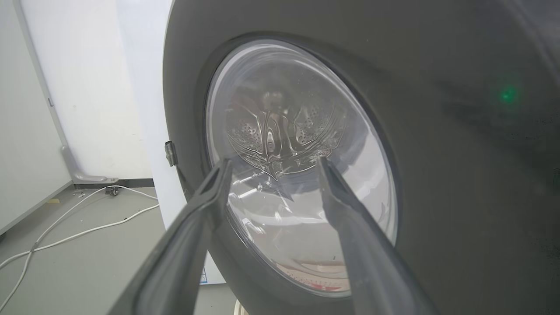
Question: Can you tell how far point <77, 39> is from the camera? Tell me briefly.
Answer: The camera is 835mm from point <77, 39>.

Question: please estimate depth for point <157, 47>
Tell me briefly.
Answer: The camera is 360mm from point <157, 47>.

Question: hey which is further back, point <153, 95> or point <108, 201>
Tell me briefly.
Answer: Point <108, 201> is the farther one.

Question: Estimate how far from the lens point <92, 142> is. Tell me briefly.
Answer: Close to 1011mm.

